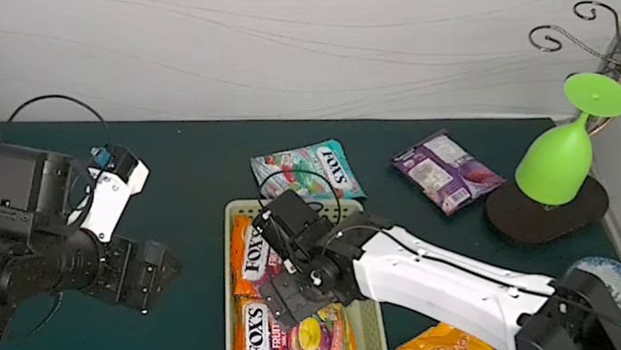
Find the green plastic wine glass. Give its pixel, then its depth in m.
(554, 167), 0.873 m
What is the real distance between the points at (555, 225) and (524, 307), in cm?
63.1
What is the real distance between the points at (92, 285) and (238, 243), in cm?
38.5
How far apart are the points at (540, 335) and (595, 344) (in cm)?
8.8
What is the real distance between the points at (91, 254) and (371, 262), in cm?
26.5
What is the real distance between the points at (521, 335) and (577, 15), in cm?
61.3
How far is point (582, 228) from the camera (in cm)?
108.5
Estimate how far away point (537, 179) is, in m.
0.896
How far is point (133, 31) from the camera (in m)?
1.125
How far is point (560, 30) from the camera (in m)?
0.910
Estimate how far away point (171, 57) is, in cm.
117.2
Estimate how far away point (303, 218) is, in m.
0.742
